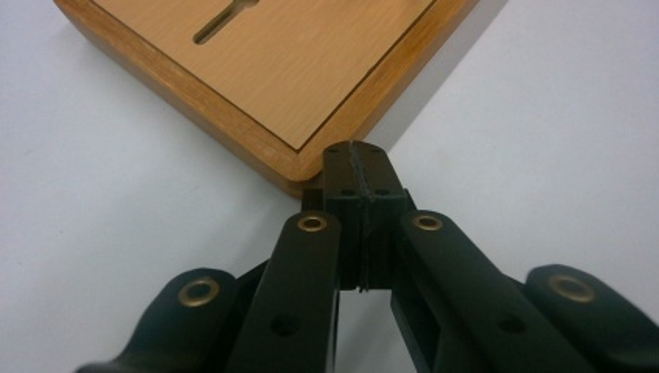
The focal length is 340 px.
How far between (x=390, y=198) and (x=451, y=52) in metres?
0.095

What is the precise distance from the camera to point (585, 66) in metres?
0.141

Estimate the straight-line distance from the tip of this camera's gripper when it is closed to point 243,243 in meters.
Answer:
0.041

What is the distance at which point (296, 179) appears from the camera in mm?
97

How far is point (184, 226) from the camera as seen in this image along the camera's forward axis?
11.3cm

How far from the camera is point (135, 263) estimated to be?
0.108 m

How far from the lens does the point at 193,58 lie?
4.67 inches

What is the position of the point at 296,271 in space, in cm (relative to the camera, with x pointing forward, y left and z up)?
(6.1, 0.6, -1.5)

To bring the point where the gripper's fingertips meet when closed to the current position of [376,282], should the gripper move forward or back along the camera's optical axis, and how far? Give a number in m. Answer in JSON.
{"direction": "back", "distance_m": 0.026}

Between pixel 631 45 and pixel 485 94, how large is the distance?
7.3 cm

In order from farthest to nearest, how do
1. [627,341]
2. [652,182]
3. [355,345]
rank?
1. [652,182]
2. [355,345]
3. [627,341]

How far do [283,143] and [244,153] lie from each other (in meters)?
0.015

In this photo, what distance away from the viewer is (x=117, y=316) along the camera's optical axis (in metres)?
0.103

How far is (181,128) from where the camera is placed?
12.6 cm

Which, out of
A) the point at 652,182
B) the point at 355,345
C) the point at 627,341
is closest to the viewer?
the point at 627,341

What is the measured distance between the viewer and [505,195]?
0.393 ft

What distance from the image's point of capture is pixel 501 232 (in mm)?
115

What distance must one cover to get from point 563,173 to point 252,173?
0.373 ft

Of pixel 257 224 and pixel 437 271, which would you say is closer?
pixel 437 271

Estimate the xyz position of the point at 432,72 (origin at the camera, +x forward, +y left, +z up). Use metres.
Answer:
(0.138, -0.042, 0.047)

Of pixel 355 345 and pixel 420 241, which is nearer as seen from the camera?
pixel 420 241

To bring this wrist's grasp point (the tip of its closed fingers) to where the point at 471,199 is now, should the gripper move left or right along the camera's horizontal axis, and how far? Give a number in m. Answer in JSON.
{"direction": "right", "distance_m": 0.045}

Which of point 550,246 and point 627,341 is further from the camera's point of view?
point 550,246

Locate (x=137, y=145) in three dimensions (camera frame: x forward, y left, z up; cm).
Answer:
(12.3, 7.0, 1.5)

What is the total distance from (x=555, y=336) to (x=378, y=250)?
0.128 feet

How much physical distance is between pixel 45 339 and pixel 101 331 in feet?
0.052

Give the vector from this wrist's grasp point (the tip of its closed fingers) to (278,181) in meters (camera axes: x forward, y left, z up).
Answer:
(0.002, 0.021, -0.003)
